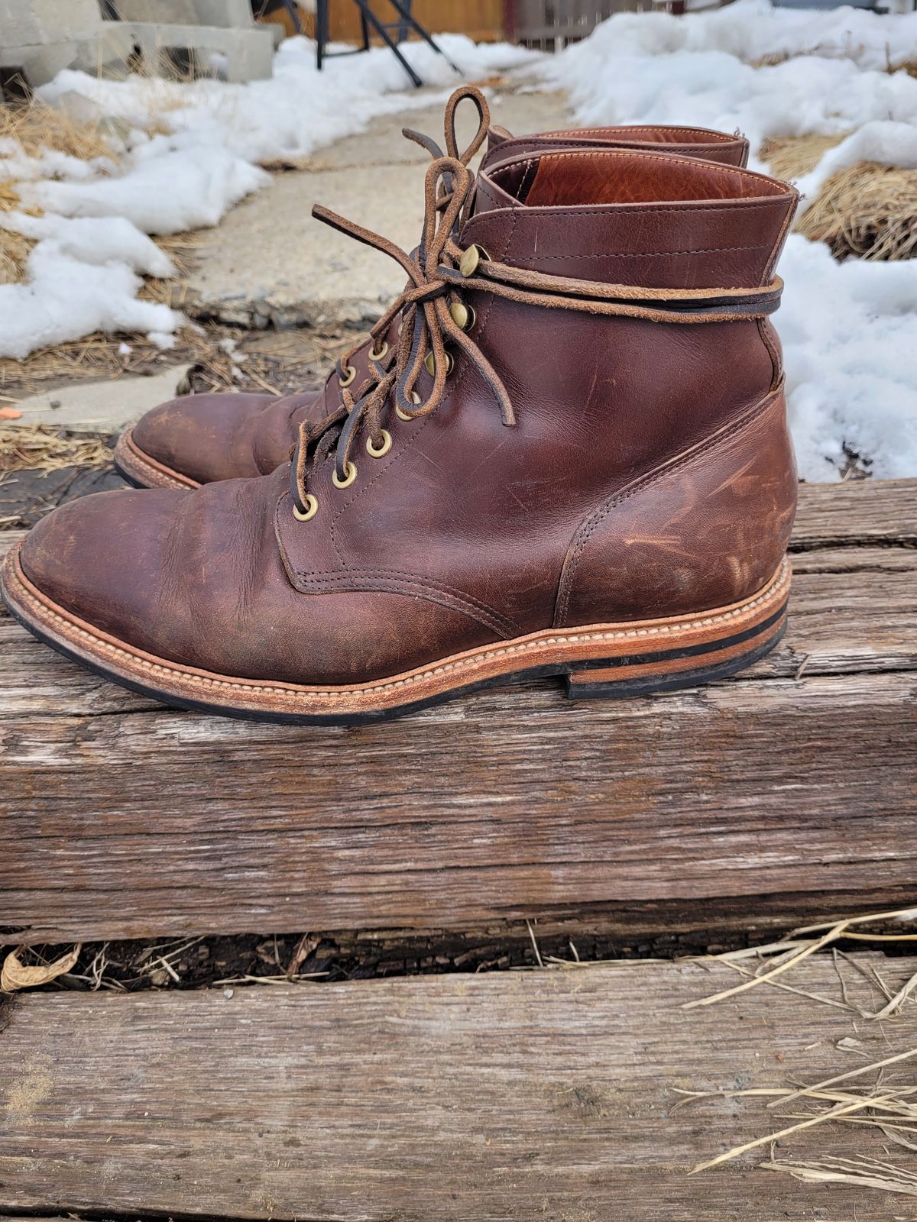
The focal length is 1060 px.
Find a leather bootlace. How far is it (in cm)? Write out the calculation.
Location: (442, 328)
Endpoints: (302, 423), (779, 280)
Apparent size = √((779 - 302)² + (423 - 280)²) = 498 px
Real size ≈ 17.5 cm
Depth = focal length · real size / apparent size = 1060 · 17.5 / 498 = 37.2 cm
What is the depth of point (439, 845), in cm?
42.4
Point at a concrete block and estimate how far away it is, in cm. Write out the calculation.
Location: (211, 40)
Endpoints: (127, 27), (273, 56)
Apparent size = √((273 - 127)² + (56 - 27)²) = 149 px
Real size ≈ 26.3 cm
Depth = focal length · real size / apparent size = 1060 · 26.3 / 149 = 187.1 cm
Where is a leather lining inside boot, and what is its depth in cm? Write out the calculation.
Location: (625, 179)
Endpoints: (493, 176), (784, 189)
Apparent size = √((784 - 493)² + (189 - 176)²) = 291 px
Real size ≈ 10.3 cm
Depth = focal length · real size / apparent size = 1060 · 10.3 / 291 = 37.5 cm
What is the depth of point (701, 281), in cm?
35.7
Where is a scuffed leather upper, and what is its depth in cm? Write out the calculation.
Location: (481, 480)
Endpoints: (138, 644), (792, 211)
Apparent size = √((792 - 138)² + (644 - 211)²) = 784 px
Real size ≈ 28.6 cm
Depth = focal length · real size / apparent size = 1060 · 28.6 / 784 = 38.7 cm
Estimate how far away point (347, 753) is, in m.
0.413
